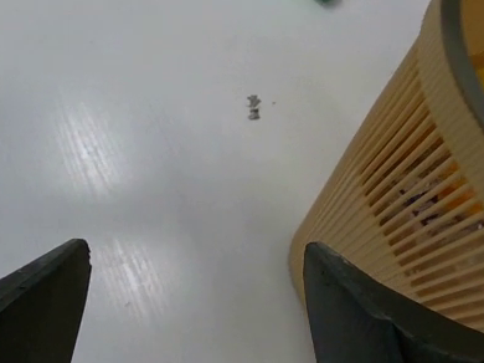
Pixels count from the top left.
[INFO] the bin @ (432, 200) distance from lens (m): 0.20
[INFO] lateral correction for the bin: right
